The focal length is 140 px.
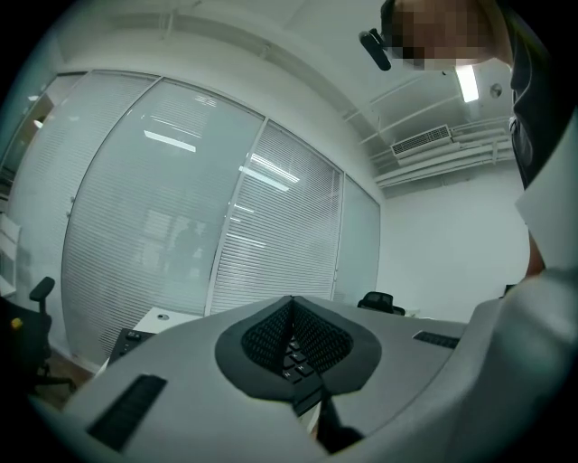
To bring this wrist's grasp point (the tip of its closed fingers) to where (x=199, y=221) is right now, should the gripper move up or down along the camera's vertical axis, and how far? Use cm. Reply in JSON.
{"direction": "up", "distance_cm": 11.0}

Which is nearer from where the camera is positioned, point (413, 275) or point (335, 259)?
point (335, 259)

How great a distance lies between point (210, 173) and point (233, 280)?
2.230ft

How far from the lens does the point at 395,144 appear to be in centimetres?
135.7

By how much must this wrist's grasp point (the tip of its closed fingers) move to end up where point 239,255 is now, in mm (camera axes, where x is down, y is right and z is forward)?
(98, -314, 697)

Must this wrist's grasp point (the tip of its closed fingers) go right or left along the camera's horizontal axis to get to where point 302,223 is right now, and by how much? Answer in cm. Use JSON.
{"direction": "right", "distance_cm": 10.2}

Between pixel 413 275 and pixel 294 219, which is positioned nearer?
pixel 294 219

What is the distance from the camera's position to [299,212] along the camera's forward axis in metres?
1.075

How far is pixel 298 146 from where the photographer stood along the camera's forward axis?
1148 mm

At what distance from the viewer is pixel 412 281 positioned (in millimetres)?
1361

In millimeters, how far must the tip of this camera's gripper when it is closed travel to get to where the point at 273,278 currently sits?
853

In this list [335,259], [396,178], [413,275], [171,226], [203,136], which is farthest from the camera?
[396,178]

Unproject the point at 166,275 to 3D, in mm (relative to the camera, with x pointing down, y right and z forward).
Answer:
(241, -666, 573)

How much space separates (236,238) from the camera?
805mm

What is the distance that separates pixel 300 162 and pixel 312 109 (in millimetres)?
864

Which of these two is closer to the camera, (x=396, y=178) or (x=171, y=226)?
(x=171, y=226)

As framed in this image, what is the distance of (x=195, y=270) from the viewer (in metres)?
0.664

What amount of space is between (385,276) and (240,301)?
1.883 m

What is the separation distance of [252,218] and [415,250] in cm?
207.2

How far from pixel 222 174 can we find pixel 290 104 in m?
1.118

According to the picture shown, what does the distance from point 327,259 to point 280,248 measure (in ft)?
1.600

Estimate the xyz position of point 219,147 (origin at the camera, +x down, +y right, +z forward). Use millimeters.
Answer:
(-558, -464, 773)

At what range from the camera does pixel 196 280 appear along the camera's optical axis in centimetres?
65.9

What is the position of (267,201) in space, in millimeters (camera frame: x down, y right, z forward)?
(-211, -152, 940)

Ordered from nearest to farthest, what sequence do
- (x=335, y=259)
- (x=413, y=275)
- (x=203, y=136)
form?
1. (x=203, y=136)
2. (x=335, y=259)
3. (x=413, y=275)

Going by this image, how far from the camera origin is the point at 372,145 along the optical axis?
6.259ft

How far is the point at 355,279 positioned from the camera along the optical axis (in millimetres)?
1394
